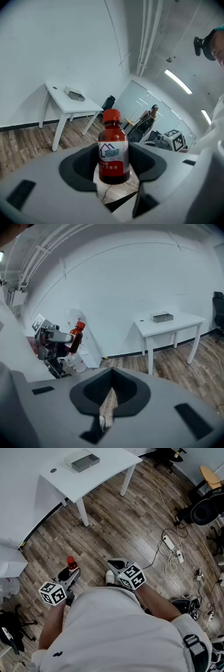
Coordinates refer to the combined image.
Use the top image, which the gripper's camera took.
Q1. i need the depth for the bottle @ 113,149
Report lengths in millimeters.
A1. Roughly 76 mm.

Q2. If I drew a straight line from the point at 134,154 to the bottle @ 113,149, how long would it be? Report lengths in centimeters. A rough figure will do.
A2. I'd say 3 cm.

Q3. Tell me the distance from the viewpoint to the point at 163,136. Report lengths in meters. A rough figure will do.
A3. Roughly 0.20 m.

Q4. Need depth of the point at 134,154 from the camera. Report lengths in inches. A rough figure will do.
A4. Looks like 3 in.

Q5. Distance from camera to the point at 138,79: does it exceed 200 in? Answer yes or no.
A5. no

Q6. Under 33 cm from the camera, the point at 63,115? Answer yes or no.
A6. no

